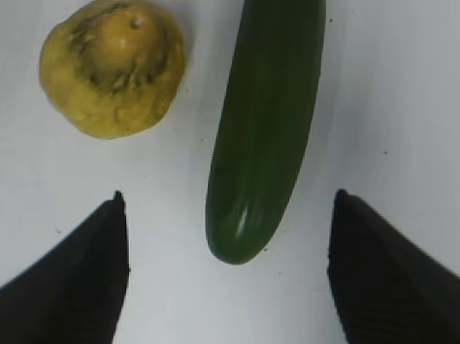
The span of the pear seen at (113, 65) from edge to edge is 7 cm.
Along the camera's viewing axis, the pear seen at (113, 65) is 20 cm out.
